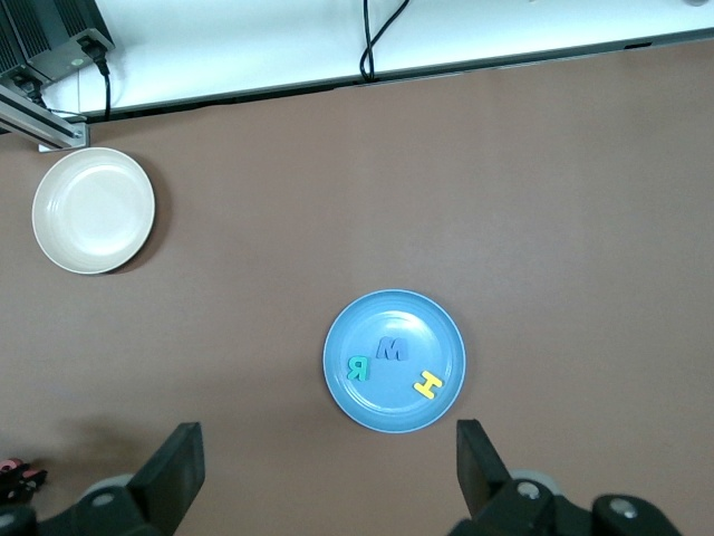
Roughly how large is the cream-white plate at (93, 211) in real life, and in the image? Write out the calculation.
Actual size ~ 19.9 cm
Edges: (93, 147), (93, 274)
Apparent size = 274 - 147 = 127 px
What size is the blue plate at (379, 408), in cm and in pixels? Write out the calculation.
Actual size ~ 19.7 cm
Edges: (394, 289), (394, 432)
Apparent size = 432 - 289 = 143 px
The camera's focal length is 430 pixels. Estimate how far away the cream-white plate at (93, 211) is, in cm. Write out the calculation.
Distance from the camera = focal length * actual size / apparent size = 430 * 19.9 / 127 = 67.4 cm
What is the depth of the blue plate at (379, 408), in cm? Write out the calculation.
Distance from the camera = focal length * actual size / apparent size = 430 * 19.7 / 143 = 59.2 cm
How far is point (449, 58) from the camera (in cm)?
65.7
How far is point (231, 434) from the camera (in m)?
0.632
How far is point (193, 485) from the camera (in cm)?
14.0
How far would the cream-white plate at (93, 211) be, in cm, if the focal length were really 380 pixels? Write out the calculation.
Distance from the camera = focal length * actual size / apparent size = 380 * 19.9 / 127 = 59.5 cm
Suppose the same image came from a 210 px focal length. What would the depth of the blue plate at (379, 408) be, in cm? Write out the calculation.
Distance from the camera = focal length * actual size / apparent size = 210 * 19.7 / 143 = 28.9 cm
